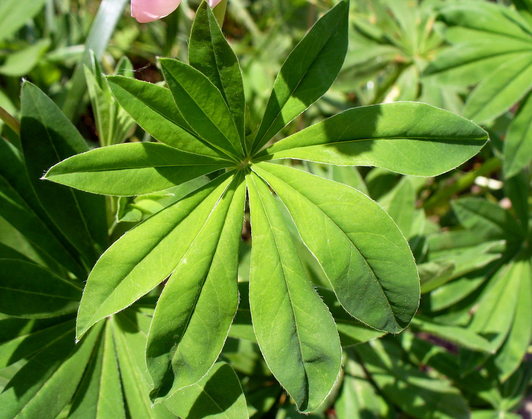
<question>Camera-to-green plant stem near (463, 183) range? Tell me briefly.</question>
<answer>The depth is 233mm.</answer>
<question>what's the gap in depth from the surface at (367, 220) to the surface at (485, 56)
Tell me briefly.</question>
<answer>The surface at (485, 56) is 77mm farther back.</answer>
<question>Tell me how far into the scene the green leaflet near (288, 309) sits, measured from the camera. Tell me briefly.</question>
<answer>Maybe 118mm.</answer>
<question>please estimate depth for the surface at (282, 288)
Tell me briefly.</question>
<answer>Depth: 119mm.</answer>
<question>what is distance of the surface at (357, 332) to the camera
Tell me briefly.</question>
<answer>The camera is 145mm from the surface at (357, 332).</answer>
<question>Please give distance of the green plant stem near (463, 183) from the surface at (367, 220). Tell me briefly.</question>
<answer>Estimated: 132mm.</answer>
